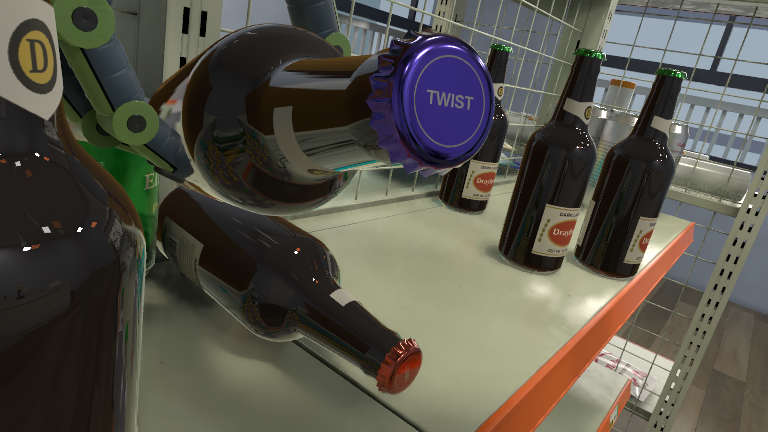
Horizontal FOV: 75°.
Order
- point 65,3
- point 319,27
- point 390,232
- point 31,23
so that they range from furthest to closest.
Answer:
1. point 390,232
2. point 319,27
3. point 65,3
4. point 31,23

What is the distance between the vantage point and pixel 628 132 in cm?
79.4

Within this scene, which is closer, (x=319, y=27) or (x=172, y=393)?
(x=319, y=27)

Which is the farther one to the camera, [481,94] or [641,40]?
[641,40]

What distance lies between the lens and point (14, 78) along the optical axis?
0.087m

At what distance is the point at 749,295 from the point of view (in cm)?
348.0

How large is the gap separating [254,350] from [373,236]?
242 mm

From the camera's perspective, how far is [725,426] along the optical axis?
2.054 meters

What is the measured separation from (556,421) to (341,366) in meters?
0.691

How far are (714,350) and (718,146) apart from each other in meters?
5.543

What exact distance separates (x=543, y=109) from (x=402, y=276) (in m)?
0.738

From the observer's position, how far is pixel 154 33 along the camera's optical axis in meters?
0.333

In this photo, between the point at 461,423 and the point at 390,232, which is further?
the point at 390,232

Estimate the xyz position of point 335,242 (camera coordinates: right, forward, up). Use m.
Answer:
(-0.047, 0.484, -0.026)

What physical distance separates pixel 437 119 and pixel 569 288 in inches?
17.13

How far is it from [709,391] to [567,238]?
2356mm

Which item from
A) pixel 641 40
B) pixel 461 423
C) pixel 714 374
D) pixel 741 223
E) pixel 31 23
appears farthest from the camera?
pixel 641 40

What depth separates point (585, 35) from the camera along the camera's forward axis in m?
0.978

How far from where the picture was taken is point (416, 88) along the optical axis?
9.6 centimetres

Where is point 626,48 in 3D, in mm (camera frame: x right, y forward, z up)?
(3711, 7666, 2563)

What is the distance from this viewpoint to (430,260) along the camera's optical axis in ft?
1.601

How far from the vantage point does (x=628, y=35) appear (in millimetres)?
7628

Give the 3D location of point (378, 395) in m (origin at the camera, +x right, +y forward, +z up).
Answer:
(-0.003, 0.278, -0.100)
